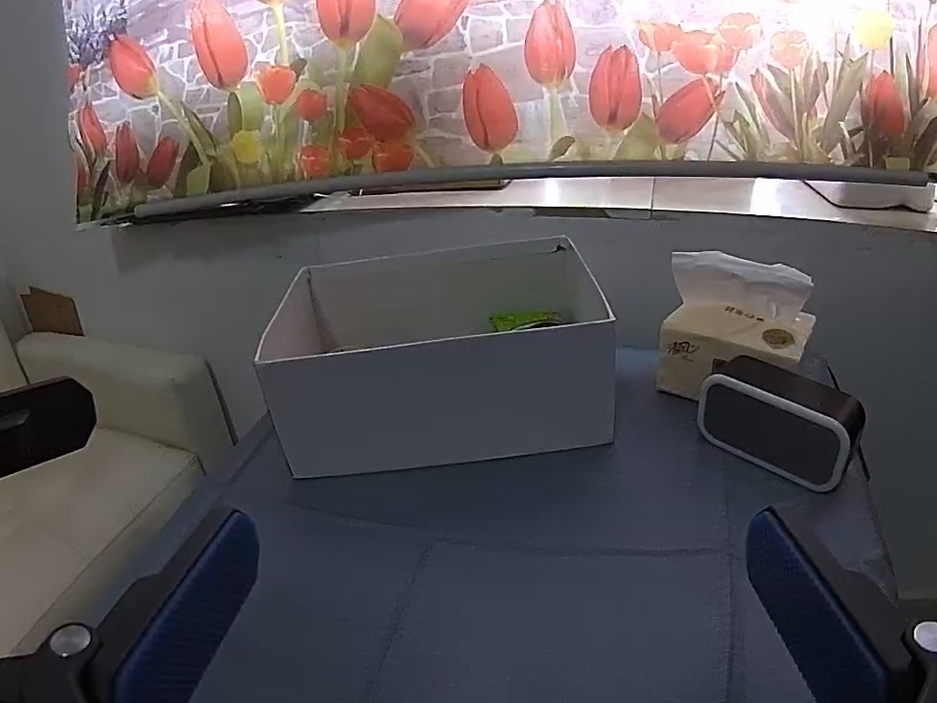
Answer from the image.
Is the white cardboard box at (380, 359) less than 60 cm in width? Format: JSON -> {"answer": true}
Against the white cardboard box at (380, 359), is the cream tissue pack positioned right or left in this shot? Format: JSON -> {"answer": "right"}
